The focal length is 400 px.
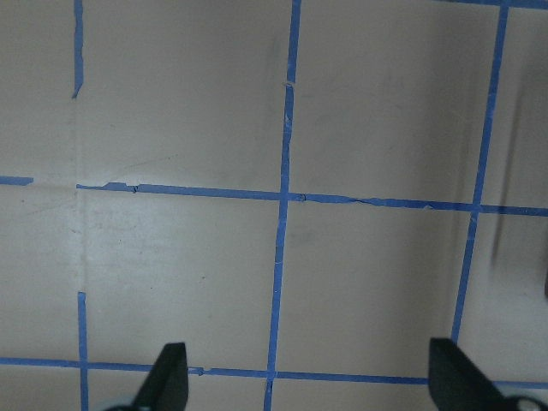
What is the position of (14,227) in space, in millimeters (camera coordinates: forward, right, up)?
(488, -320, -27)

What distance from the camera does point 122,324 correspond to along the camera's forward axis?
0.51 meters

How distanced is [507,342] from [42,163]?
0.63m

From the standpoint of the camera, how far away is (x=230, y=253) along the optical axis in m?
0.50

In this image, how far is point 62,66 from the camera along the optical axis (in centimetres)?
45.5

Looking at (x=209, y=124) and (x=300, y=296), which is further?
(x=300, y=296)

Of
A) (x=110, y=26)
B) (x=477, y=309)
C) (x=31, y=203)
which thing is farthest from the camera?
(x=477, y=309)

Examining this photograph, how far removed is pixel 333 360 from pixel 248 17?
0.44m

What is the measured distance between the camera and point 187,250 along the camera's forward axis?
497mm

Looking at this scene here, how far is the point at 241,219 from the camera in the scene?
49.1 centimetres

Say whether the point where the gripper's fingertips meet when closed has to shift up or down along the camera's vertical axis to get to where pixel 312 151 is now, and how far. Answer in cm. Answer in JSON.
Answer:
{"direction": "up", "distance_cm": 12.3}

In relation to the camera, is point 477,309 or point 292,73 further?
point 477,309

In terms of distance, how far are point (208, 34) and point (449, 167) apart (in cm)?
32.5

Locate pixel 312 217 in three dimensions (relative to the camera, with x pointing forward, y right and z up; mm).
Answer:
(493, 46, -15)

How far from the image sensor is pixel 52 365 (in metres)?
0.52

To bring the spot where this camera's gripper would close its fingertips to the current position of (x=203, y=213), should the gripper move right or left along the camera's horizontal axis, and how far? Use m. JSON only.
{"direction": "left", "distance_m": 0.101}

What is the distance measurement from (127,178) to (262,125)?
17.5 cm

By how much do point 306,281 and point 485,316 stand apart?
0.786ft

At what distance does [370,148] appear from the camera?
1.570 feet

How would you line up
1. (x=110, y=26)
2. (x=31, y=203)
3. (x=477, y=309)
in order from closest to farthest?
1. (x=110, y=26)
2. (x=31, y=203)
3. (x=477, y=309)

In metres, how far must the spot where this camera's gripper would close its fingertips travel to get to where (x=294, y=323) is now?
0.37

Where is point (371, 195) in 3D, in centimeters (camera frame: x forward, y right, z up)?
(48.9, 11.7, 1.2)

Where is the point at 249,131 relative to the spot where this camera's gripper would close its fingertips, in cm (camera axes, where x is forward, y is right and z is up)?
(31.2, -4.3, 14.6)

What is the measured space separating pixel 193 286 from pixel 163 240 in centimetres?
7.1

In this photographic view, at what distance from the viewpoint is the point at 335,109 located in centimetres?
47.0

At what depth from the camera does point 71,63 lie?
0.46 meters

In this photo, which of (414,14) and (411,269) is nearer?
(414,14)
